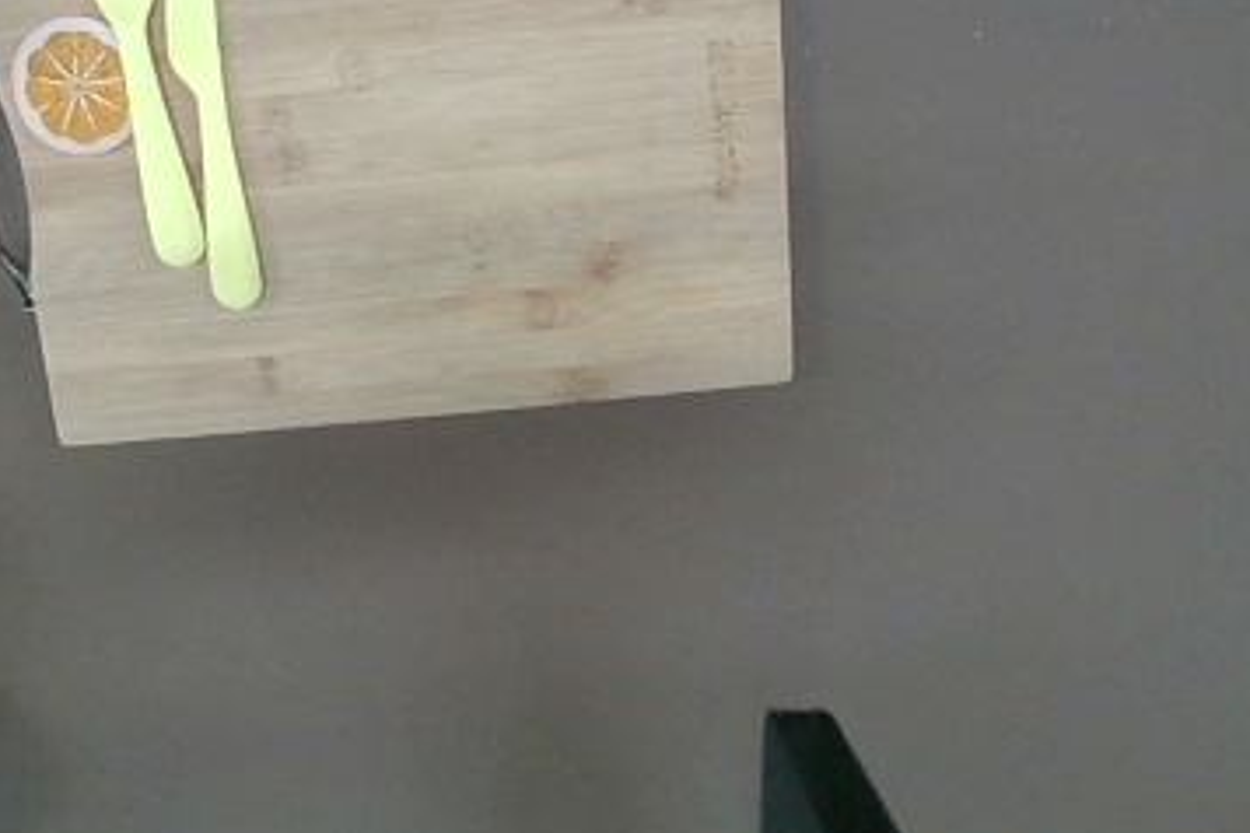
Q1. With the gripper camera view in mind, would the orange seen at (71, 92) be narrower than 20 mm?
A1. Nope.

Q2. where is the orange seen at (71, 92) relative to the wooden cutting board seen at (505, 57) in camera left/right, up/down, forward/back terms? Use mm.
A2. 181 left, then 15 down, then 3 back

